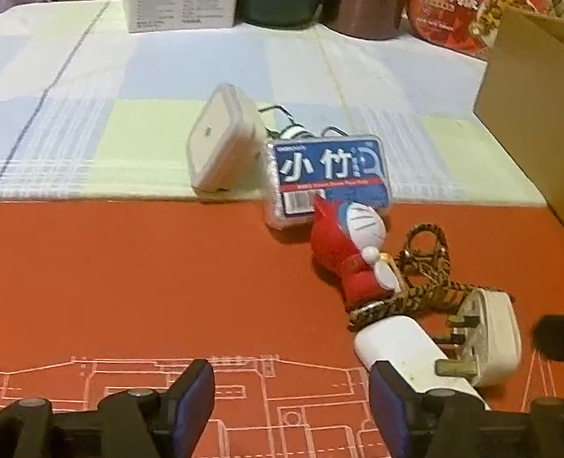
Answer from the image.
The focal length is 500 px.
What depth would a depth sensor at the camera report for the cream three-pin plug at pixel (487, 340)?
23.0 cm
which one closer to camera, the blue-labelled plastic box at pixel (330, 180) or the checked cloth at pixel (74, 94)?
the blue-labelled plastic box
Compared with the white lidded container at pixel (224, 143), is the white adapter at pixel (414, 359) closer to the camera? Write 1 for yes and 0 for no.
1
